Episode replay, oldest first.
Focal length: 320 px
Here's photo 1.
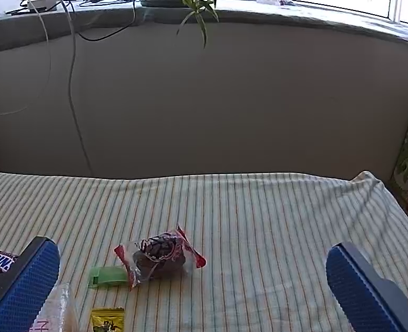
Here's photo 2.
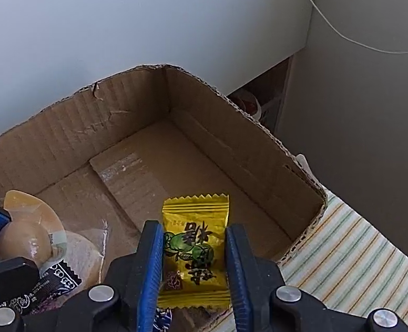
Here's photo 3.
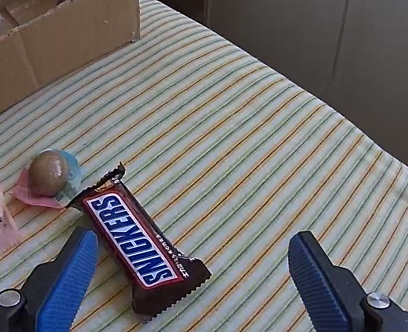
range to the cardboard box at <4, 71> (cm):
17.9
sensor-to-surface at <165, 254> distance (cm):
14.8
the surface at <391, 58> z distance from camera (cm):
45.1
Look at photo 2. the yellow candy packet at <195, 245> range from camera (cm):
11.5
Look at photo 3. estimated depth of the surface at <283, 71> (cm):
64.5
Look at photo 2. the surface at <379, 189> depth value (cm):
58.6
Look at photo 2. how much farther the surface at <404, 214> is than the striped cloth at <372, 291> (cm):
36.5
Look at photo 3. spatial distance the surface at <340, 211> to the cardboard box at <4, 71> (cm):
23.3
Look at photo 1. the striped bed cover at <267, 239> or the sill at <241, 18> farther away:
sill
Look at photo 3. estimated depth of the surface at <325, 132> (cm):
21.5
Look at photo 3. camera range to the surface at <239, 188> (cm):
18.8
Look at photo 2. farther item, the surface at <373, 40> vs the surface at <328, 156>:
surface at <328, 156>
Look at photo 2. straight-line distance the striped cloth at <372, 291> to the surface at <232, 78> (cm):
36.5
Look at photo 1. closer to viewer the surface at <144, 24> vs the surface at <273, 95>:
surface at <144, 24>
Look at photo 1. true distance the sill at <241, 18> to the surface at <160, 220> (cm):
48.0
